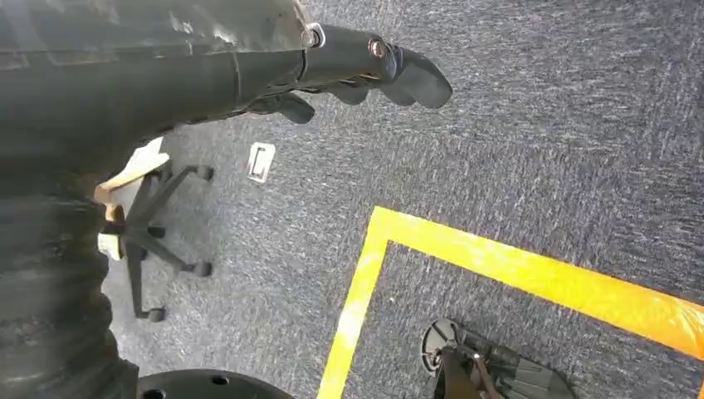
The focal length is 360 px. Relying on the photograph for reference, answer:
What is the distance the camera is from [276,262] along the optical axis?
866mm

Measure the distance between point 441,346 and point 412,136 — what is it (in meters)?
0.356

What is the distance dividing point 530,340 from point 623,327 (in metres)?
0.108

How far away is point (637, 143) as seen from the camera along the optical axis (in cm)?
42.7

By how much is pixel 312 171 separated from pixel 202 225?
52.7 cm

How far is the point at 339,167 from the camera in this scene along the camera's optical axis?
0.764 metres

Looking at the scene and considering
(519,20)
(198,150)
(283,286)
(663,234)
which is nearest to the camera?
(663,234)

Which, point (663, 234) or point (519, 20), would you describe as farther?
point (519, 20)

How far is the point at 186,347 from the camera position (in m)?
1.101

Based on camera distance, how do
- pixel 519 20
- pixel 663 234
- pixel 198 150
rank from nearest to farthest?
1. pixel 663 234
2. pixel 519 20
3. pixel 198 150

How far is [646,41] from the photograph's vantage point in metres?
0.435

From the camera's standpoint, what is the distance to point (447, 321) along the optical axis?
21.64 inches

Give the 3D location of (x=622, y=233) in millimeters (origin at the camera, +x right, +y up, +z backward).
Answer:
(320, -39, -426)

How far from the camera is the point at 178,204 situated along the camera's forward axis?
1.271m

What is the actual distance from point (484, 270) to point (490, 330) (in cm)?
8.5

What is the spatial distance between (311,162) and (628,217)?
1.968ft

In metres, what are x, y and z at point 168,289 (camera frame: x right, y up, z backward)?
(-0.667, -0.310, -1.239)

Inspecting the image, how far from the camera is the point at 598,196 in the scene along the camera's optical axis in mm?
447

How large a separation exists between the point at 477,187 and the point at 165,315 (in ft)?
3.824

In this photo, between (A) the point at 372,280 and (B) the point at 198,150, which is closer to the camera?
(A) the point at 372,280

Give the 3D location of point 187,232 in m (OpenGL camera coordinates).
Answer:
(-0.580, -0.105, -1.201)

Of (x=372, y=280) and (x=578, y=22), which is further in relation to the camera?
(x=372, y=280)

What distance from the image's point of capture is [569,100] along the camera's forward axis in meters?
0.483
